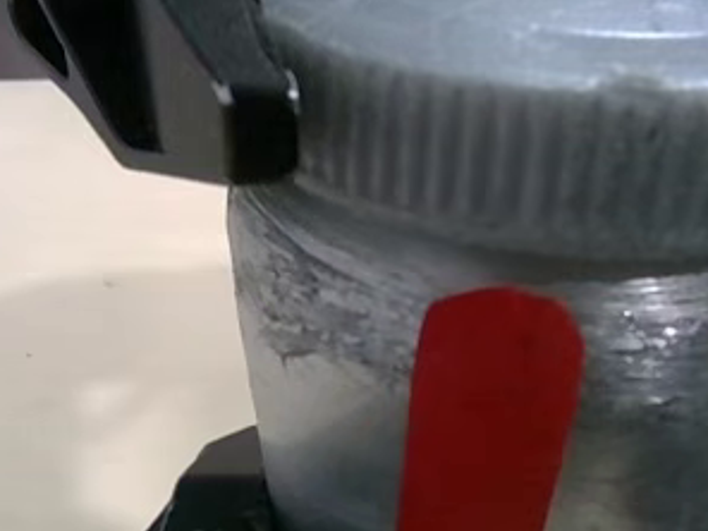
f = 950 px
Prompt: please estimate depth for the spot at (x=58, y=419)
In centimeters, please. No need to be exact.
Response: 34 centimetres

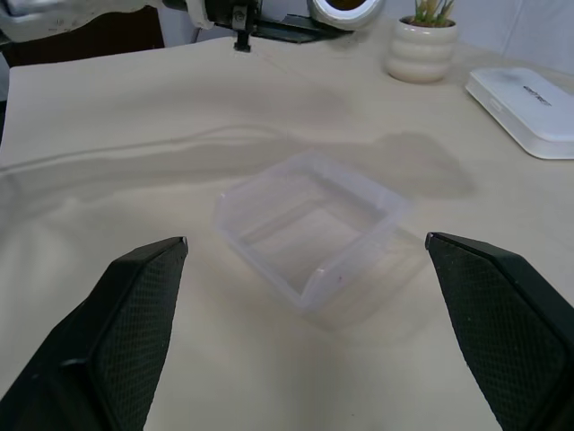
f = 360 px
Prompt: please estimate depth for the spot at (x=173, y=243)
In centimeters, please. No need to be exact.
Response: 9 centimetres

